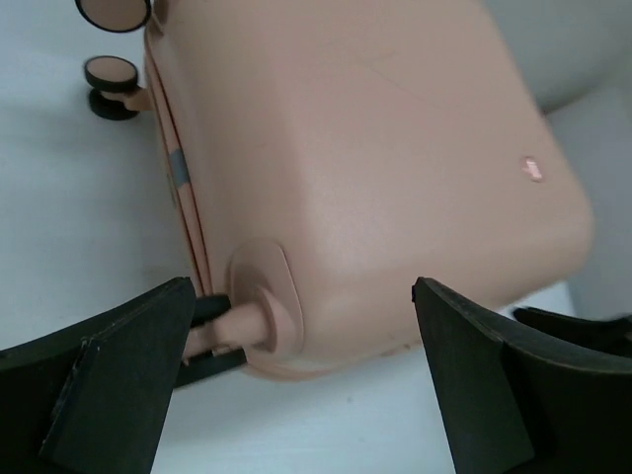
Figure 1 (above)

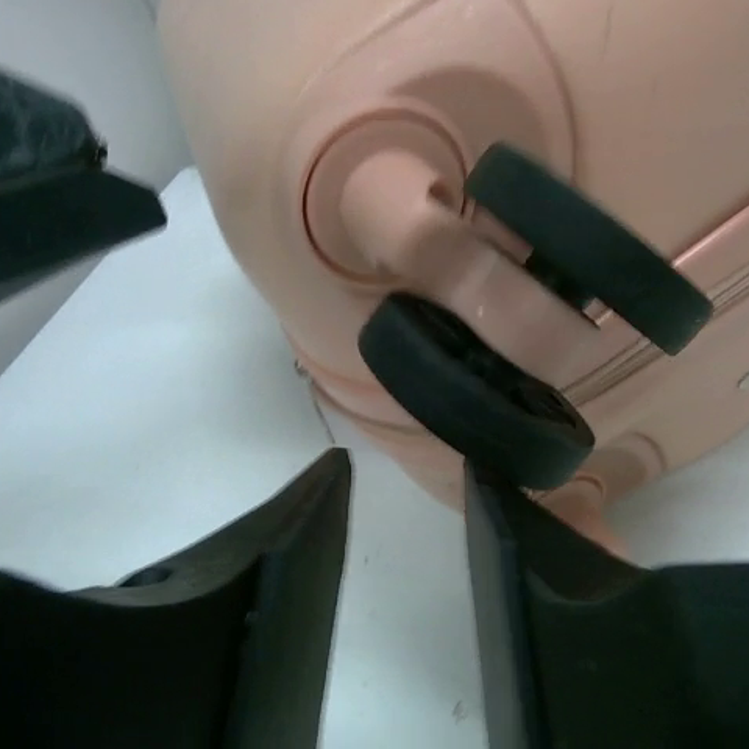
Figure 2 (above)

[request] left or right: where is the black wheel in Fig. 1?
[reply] Left.
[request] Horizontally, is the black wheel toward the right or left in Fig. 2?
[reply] Right.
